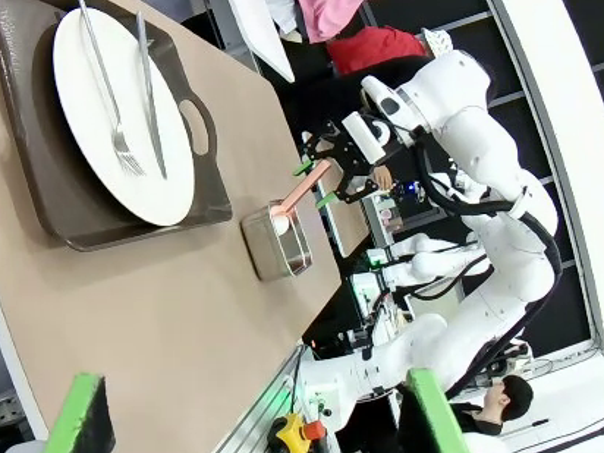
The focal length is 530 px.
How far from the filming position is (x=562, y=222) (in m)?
4.75

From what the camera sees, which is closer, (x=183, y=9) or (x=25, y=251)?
(x=25, y=251)

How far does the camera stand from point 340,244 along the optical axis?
2.37 meters

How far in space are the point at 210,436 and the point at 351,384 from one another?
0.79 m

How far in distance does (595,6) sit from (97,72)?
4.93m

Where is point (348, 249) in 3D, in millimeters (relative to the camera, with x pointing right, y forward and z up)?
(218, 2496, -109)

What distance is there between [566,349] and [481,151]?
5.04m

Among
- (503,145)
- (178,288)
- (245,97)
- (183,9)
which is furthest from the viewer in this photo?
(183,9)

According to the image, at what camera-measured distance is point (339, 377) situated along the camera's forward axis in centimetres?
126.9

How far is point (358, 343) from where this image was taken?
2.35 meters

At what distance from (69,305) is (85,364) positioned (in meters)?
0.05

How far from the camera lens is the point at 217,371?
0.59 metres

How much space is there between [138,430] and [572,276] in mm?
5244

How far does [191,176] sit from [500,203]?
1.639 feet

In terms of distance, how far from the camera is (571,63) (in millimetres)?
4248

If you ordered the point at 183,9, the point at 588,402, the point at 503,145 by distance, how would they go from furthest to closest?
the point at 588,402 > the point at 183,9 > the point at 503,145

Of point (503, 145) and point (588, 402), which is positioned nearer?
point (503, 145)

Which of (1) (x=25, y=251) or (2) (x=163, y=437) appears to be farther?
(2) (x=163, y=437)

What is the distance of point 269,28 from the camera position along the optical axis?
181.5 centimetres

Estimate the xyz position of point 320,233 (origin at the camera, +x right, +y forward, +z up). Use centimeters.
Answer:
(4.8, 138.2, -1.9)

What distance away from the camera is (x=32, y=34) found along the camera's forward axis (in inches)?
17.16

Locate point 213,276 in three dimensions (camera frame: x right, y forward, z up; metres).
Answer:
(-0.112, 0.666, -0.063)

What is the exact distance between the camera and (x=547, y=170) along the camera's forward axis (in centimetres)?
472.8
